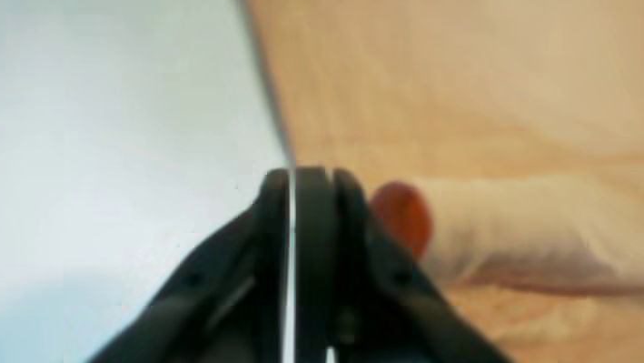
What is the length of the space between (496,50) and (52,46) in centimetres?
17.0

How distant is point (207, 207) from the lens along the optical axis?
0.16m

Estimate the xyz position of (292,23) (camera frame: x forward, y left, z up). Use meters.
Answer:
(0.182, 0.011, 0.056)

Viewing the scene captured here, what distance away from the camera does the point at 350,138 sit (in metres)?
0.18

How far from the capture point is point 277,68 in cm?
17.7

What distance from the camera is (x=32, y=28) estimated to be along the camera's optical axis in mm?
149

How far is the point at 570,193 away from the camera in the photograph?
0.22 m

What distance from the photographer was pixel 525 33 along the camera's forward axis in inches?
8.94

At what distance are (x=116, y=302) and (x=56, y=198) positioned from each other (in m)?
0.04

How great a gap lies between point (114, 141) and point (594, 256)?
0.19m

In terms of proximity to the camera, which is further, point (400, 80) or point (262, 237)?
point (400, 80)

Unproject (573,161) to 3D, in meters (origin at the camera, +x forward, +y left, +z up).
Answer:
(0.228, -0.113, 0.008)

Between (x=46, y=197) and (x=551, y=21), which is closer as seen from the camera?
(x=46, y=197)

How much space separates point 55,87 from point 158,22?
0.126 ft

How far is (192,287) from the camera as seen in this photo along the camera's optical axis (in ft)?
0.27

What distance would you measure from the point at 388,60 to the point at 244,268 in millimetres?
131

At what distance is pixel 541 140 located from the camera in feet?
0.73

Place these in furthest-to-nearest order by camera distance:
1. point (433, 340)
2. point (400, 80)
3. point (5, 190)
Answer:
point (400, 80) > point (5, 190) > point (433, 340)

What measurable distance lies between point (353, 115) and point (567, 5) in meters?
0.13

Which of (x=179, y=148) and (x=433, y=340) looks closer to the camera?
(x=433, y=340)

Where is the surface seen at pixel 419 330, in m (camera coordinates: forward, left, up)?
(0.073, -0.015, -0.022)

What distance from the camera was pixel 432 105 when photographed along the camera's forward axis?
20.2 cm

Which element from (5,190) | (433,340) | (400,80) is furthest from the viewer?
(400,80)
